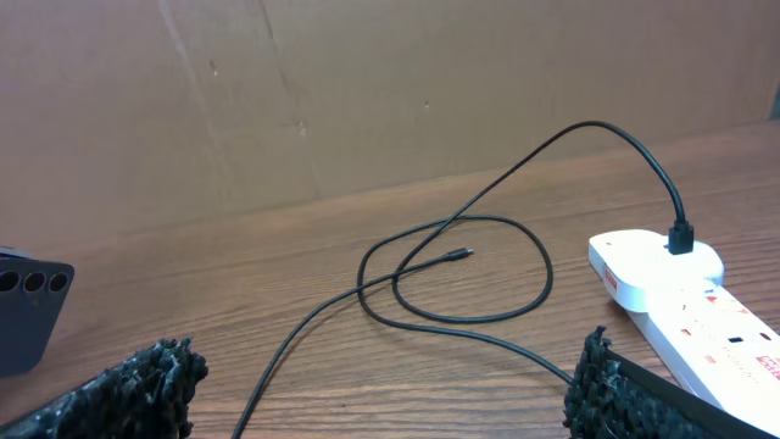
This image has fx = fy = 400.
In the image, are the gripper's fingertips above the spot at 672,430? yes
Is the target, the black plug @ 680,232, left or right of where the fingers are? right
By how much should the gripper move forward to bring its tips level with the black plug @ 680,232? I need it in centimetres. 16.9
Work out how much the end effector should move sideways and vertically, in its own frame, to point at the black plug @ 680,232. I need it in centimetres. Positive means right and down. 20.0, 4.9
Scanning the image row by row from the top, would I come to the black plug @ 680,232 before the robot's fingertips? yes
